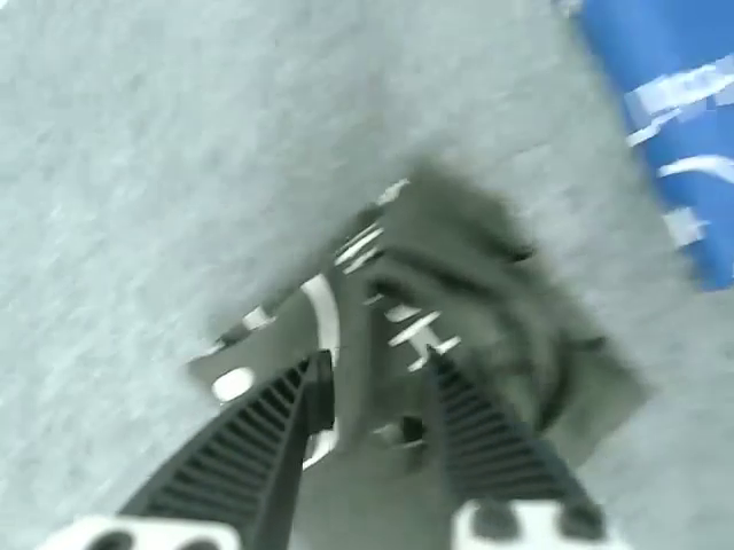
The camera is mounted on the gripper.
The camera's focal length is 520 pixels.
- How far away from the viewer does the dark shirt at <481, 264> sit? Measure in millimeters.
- 221 mm
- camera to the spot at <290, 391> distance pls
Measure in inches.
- 4.5 in
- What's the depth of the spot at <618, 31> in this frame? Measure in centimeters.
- 22.1 cm
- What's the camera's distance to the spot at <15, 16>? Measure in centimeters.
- 28.5 cm
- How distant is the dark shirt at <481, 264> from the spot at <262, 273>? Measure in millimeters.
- 103 mm
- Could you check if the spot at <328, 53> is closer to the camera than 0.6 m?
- yes
